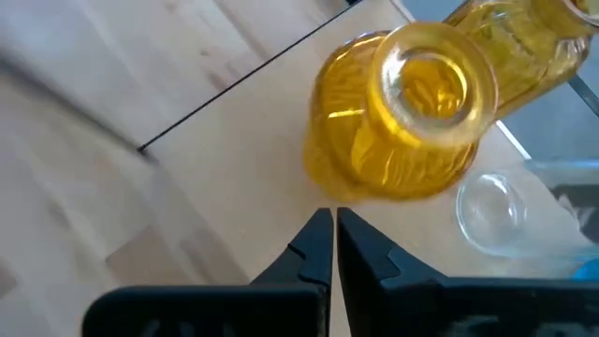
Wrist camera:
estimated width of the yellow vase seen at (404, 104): 0.06 m.
